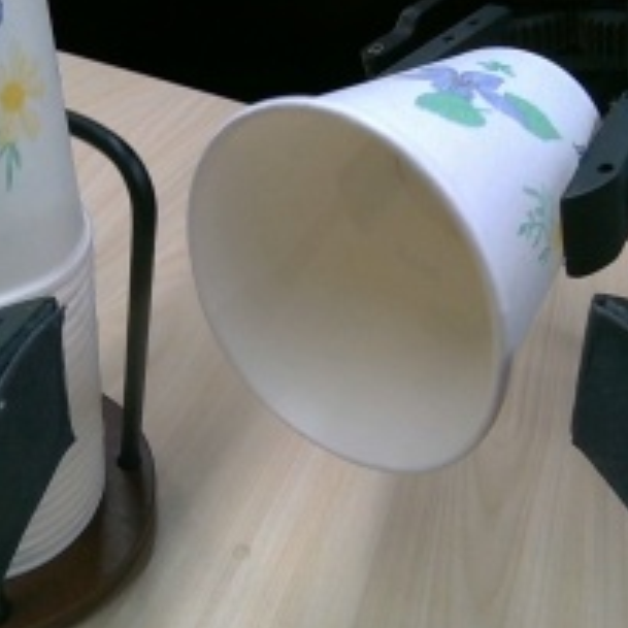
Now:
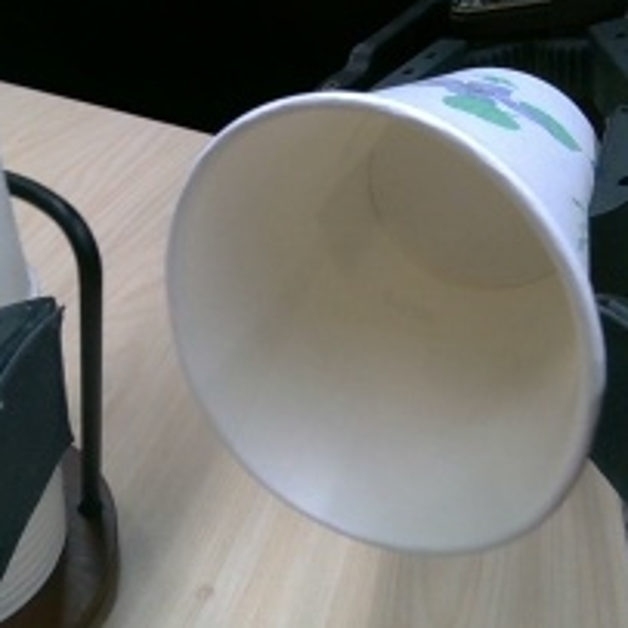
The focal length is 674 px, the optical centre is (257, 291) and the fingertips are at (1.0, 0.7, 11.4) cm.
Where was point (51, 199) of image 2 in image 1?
[108, 137]
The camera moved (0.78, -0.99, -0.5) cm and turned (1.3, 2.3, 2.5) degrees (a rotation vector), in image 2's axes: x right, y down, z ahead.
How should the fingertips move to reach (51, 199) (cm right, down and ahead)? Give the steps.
Match in image 1: (108, 137)
Lens distortion: small
Without the rotation = (108, 137) rotated by (-1.3, -2.3, -2.5) degrees = (74, 159)
Disparity in y = 159 - 199 = -40 px
Pixels from centre = 159 - 291 = -132 px
Depth = (focal length * move down - pixels from centre * move ahead) / disparity = (674 * (-0.99) - (-132) * (-0.5)) / (-40) = (-667.26 - 66) / (-40) = -733.26 / (-40) = 18.3 cm
Right of the camera = (x - centre x) * depth / focal length = (51 - 257) * 18.3 / 674 = -5.6 cm
Down from the camera = (y - centre y) * depth / focal length = (199 - 291) * 18.3 / 674 = -2.5 cm
Offset = (right, down, depth) - fingertips = (-5.6, -2.5, 18.3) - (1.0, 0.7, 11.4) = (-6.6, -3.2, 6.9) cm
Would the fingertips close on that exact spot? no
